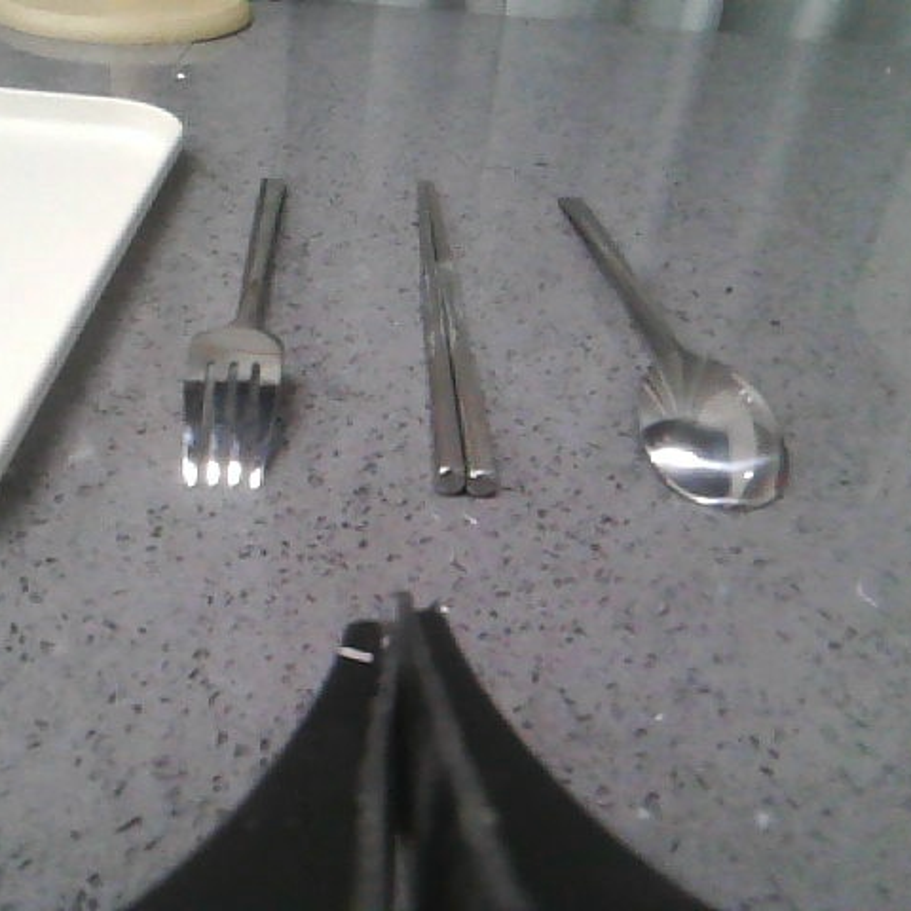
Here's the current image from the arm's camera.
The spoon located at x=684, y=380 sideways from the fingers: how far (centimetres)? right 8.0
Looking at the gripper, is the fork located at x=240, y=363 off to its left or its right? left
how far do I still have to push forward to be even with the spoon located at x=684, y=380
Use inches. 6.1
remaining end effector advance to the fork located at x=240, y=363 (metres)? 0.123
